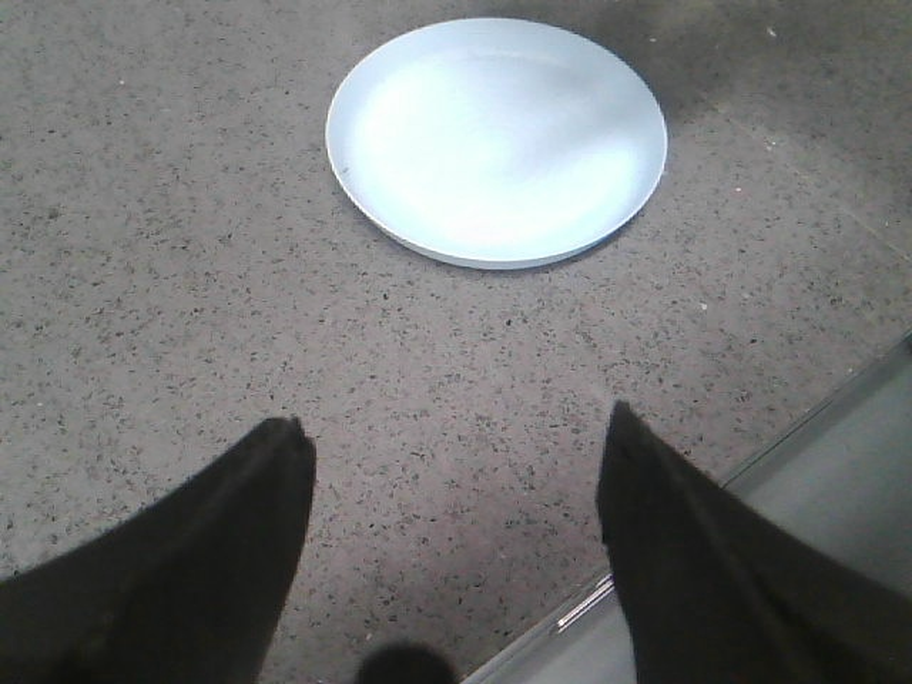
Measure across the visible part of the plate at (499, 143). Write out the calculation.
Real size ≈ 18.1 cm
Edge pixels: (327, 143), (666, 143)
Size in pixels = 666 - 327 = 339 px
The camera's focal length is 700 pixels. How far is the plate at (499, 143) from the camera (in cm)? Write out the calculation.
Depth = focal length · real size / size in pixels = 700 · 18.1 / 339 = 37.4 cm
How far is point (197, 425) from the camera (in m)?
0.305
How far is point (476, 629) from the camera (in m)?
0.264
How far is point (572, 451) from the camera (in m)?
0.301
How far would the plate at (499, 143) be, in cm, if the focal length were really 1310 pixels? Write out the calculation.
Depth = focal length · real size / size in pixels = 1310 · 18.1 / 339 = 69.9 cm
